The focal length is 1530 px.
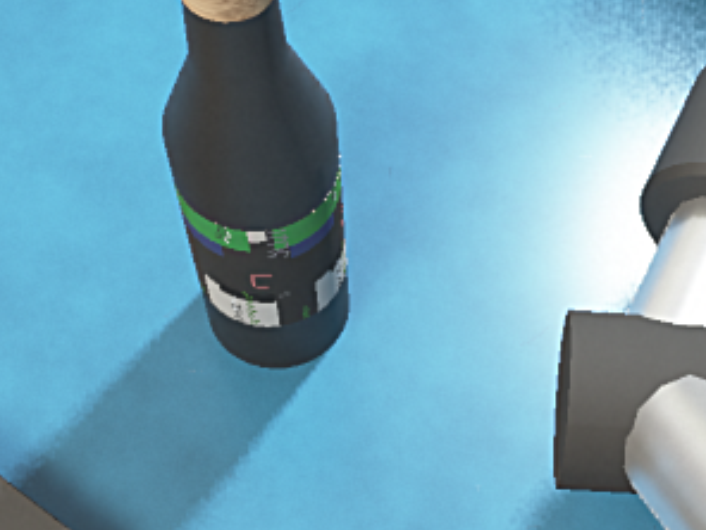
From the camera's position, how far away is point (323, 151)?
1.779ft

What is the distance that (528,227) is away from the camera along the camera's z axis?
689 mm

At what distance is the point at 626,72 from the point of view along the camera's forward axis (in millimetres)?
729

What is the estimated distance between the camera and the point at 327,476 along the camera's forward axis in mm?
635

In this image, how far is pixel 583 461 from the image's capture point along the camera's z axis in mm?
454

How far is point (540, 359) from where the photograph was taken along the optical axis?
25.88 inches

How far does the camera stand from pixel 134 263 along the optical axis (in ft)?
2.247

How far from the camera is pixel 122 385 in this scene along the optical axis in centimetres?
65.7
